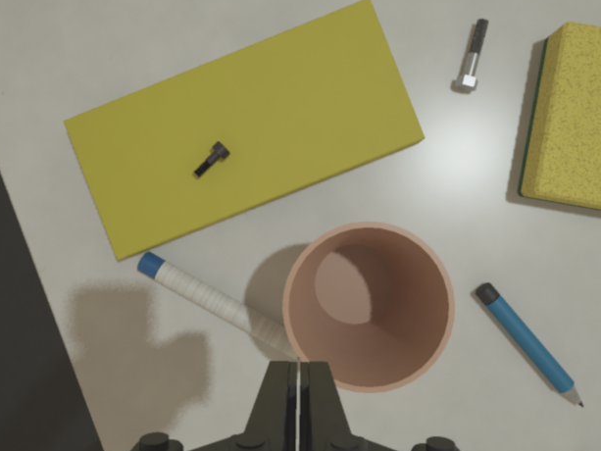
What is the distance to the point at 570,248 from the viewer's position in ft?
1.15

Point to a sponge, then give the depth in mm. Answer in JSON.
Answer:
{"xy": [574, 121], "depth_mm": 319}

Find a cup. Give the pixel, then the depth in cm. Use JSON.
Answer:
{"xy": [370, 306], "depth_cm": 35.0}

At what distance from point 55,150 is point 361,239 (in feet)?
0.72

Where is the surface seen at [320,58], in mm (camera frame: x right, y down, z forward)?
(12, -106, 328)

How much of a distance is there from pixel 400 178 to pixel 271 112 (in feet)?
0.32

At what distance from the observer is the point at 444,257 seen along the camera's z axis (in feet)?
1.16

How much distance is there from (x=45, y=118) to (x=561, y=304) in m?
0.38

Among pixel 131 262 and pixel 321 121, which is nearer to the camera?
pixel 321 121

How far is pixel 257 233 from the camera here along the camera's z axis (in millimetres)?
356

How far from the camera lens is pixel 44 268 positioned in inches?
14.21

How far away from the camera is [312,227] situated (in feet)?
1.16

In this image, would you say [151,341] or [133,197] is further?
[151,341]

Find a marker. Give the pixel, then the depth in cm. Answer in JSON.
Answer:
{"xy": [216, 302], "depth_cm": 34.2}

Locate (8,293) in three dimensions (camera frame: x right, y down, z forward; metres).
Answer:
(-0.716, 0.167, 1.275)

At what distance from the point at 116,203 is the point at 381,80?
0.19 meters

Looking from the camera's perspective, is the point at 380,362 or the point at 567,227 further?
the point at 567,227

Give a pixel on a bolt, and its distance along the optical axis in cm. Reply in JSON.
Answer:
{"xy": [213, 158], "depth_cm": 32.2}

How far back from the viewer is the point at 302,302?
0.30m

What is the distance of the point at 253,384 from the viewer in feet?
1.17

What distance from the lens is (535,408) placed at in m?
0.35

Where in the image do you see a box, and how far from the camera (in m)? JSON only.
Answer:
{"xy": [260, 115], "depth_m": 0.329}
